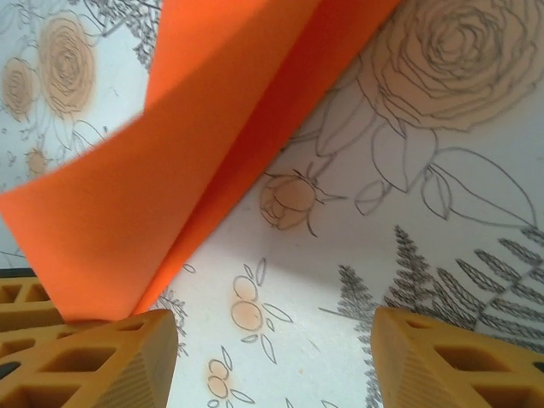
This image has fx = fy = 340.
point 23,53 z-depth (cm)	15.7
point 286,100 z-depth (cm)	8.8
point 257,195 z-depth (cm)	10.7
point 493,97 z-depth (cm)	7.3
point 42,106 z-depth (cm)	15.7
